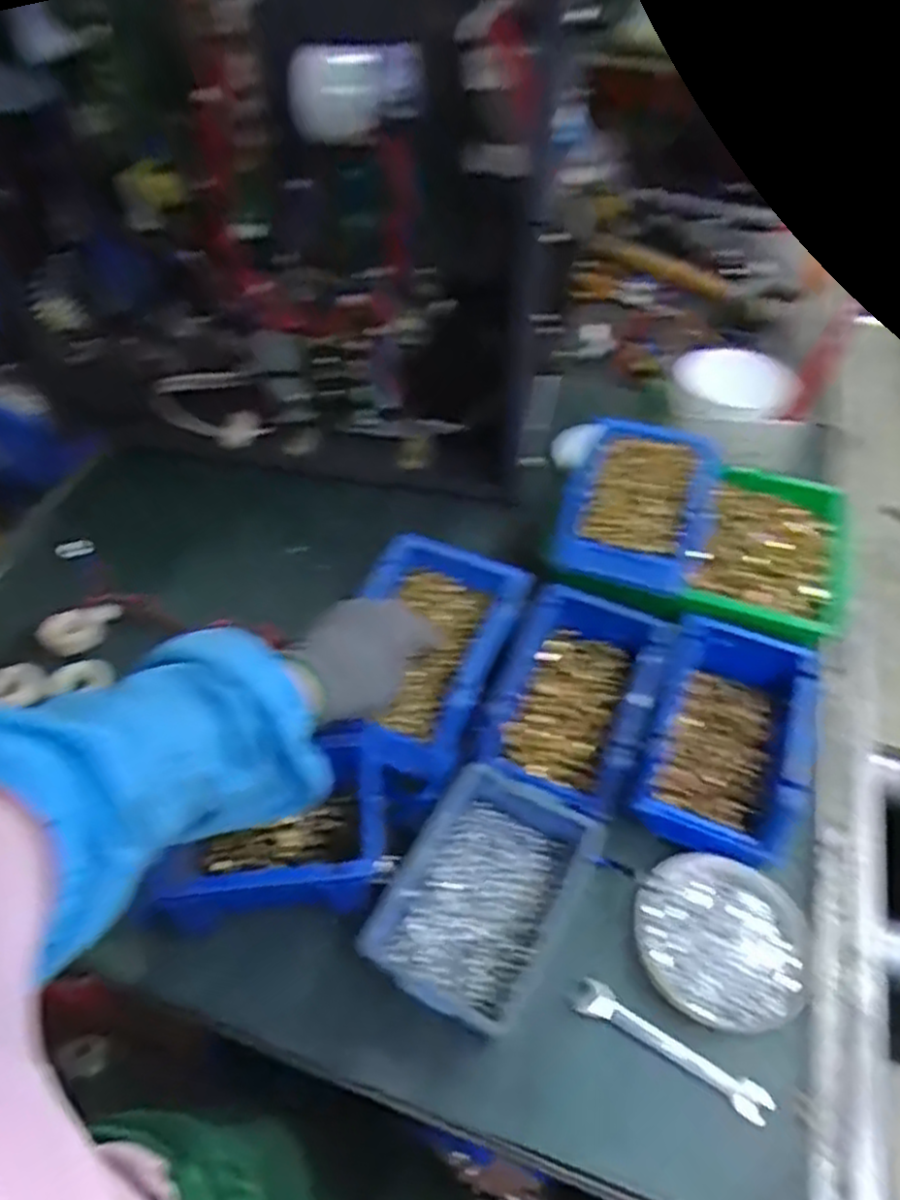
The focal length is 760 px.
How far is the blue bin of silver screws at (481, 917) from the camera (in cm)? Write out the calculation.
Edges: (541, 790), (424, 1004)
Real size across the view ≈ 16.3 cm
Apparent size = √((541 - 424)² + (1004 - 790)²) = 244 px
Distance = focal length · real size / apparent size = 760 · 16.3 / 244 = 50.8 cm
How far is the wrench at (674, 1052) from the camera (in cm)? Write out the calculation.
Edges: (577, 990), (771, 1114)
Real size across the view ≈ 14.2 cm
Apparent size = √((771 - 577)² + (1114 - 990)²) = 230 px
Distance = focal length · real size / apparent size = 760 · 14.2 / 230 = 46.9 cm
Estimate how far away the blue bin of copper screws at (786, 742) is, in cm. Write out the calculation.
Edges: (764, 635), (703, 852)
Real size across the view ≈ 17.1 cm
Apparent size = √((764 - 703)² + (852 - 635)²) = 225 px
Distance = focal length · real size / apparent size = 760 · 17.1 / 225 = 57.8 cm
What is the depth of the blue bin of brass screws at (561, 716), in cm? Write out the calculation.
Edges: (613, 604), (535, 786)
Real size across the view ≈ 15.2 cm
Apparent size = √((613 - 535)² + (786 - 604)²) = 198 px
Distance = focal length · real size / apparent size = 760 · 15.2 / 198 = 58.3 cm
